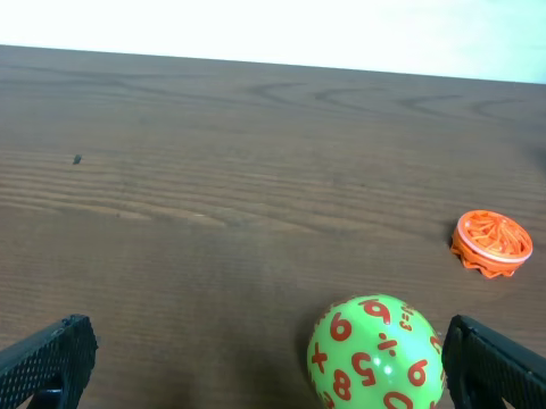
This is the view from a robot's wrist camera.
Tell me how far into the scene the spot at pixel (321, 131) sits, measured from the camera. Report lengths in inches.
Roughly 16.4 in
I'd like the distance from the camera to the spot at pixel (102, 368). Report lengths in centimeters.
Roughly 20.5 cm
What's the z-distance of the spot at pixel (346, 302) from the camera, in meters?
Roughly 0.183 m
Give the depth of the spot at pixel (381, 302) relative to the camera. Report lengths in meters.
Roughly 0.177 m
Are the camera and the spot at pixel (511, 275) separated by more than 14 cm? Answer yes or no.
Yes
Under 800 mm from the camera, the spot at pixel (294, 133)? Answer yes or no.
Yes
